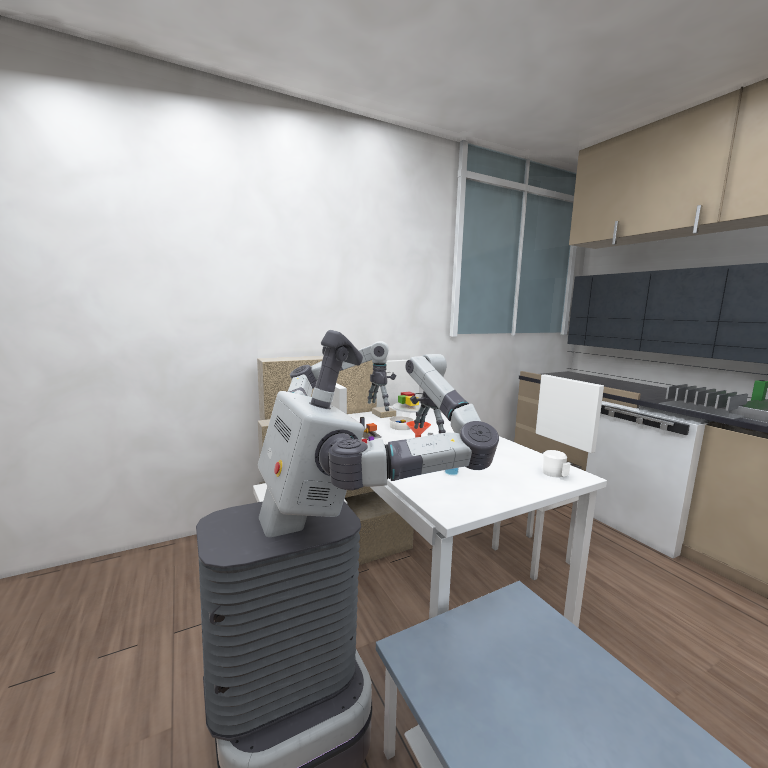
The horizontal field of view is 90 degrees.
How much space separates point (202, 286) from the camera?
2.25 metres

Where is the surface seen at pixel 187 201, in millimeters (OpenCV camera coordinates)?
(-1099, -1020, 2143)

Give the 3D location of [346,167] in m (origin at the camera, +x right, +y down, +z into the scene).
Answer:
(-0.246, -1.423, 2.520)

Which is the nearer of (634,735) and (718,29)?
(634,735)

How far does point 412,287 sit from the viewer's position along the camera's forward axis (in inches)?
114.60

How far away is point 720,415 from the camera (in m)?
2.14

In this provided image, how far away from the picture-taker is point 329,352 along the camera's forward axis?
1.15 meters

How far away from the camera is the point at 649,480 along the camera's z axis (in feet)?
7.95

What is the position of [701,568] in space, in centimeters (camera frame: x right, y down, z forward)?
(186.7, 108.5, 225.4)

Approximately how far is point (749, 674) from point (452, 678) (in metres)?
1.47

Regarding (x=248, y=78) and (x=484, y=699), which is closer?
(x=484, y=699)

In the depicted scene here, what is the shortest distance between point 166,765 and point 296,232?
8.240 feet

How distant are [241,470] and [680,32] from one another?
10.629 feet

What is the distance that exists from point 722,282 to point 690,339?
411 millimetres

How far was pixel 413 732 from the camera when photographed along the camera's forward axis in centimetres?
119.3

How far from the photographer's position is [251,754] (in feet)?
3.44

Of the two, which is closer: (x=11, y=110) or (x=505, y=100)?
(x=11, y=110)

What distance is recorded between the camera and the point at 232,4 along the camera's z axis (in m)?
1.61

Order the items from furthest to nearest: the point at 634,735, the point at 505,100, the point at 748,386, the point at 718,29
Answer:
1. the point at 748,386
2. the point at 505,100
3. the point at 718,29
4. the point at 634,735

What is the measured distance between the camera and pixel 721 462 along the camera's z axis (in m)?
2.16

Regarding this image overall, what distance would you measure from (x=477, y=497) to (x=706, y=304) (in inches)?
95.94

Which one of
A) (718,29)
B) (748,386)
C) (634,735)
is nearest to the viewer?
(634,735)

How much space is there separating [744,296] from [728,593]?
5.929 ft
